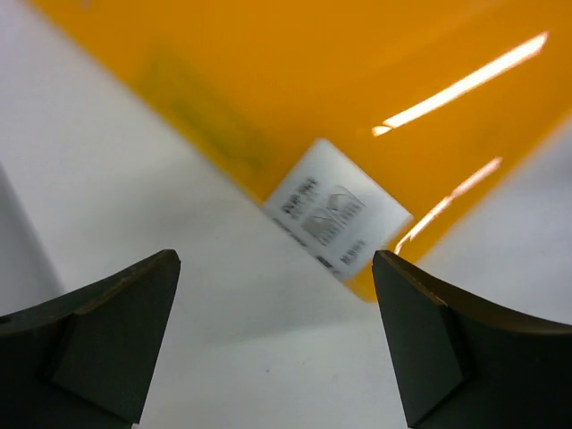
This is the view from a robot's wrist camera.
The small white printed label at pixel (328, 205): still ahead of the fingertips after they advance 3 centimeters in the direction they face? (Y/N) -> Y
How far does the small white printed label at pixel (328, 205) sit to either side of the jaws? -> 3.1 centimeters right
